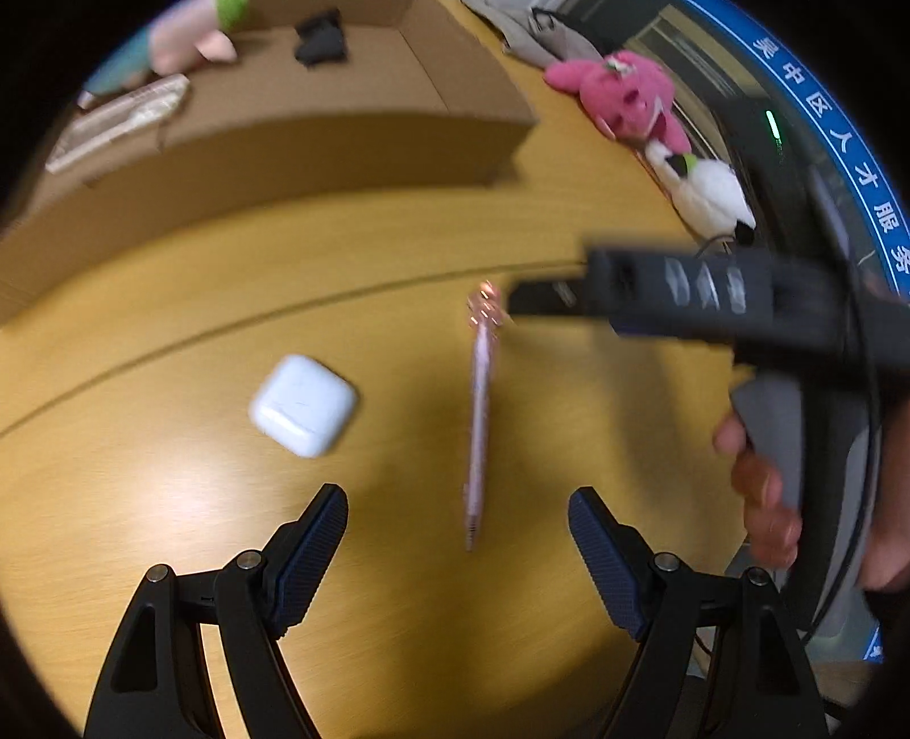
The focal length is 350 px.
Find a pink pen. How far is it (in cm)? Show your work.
Pixel: (484, 301)
Edges: (481, 512), (486, 281)
Span in pixels = sqrt((486 - 481)^2 + (512 - 281)^2) = 231 px
True span ≈ 14.1 cm
Distance from the camera = focal length * true span / span in pixels = 350 * 14.1 / 231 = 21.4 cm
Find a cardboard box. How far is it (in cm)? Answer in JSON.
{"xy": [292, 111], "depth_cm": 10.8}
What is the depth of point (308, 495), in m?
0.157
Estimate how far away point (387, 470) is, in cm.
17.4
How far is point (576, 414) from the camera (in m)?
0.228
